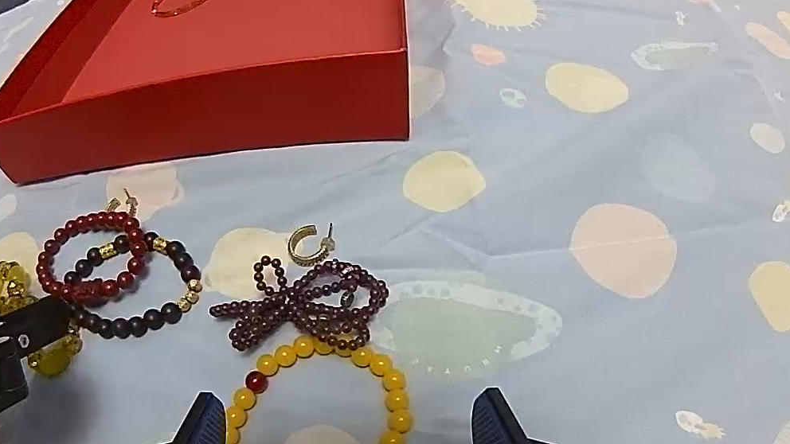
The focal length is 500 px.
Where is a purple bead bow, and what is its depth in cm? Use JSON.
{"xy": [307, 305], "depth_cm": 18.1}
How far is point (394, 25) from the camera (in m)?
0.270
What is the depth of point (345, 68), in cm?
18.5
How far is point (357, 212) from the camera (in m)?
0.203
